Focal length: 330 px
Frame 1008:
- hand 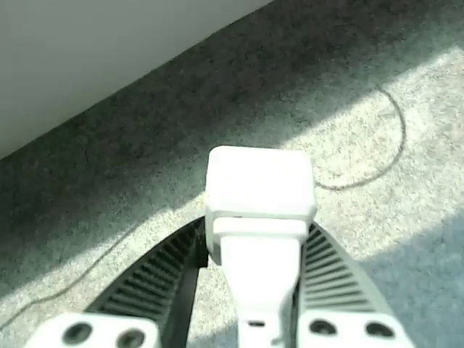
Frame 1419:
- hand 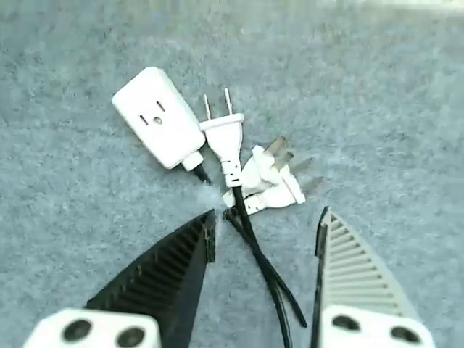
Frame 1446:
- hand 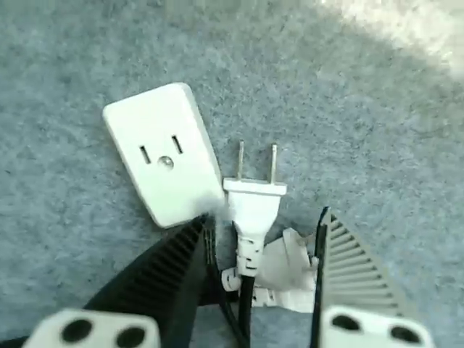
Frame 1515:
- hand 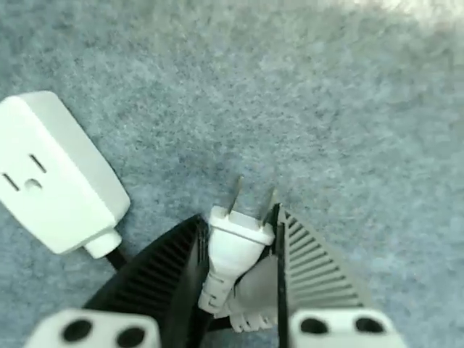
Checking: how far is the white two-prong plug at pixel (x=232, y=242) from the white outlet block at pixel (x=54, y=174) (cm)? around 5.8 cm
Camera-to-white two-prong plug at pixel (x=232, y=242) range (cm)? around 11.1 cm
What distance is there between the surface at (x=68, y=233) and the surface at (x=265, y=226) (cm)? around 6.3 cm
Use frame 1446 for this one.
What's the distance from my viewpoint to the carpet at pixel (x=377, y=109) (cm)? around 12.2 cm
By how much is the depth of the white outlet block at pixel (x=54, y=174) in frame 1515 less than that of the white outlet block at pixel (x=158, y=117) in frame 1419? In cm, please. 8.0 cm
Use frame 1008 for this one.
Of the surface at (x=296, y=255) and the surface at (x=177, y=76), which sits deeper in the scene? the surface at (x=177, y=76)
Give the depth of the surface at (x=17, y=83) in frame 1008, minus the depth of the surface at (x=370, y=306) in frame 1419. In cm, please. 17.2 cm
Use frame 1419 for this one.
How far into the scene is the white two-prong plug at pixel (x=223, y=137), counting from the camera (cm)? around 17.9 cm
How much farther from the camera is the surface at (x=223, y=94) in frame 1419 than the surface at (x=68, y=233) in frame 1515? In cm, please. 8.2 cm
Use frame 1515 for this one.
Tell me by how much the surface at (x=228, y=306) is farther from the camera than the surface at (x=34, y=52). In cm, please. around 2.8 cm
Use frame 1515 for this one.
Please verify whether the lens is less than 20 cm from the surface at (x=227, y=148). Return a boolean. true
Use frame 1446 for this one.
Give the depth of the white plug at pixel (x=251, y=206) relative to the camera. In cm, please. around 12.3 cm
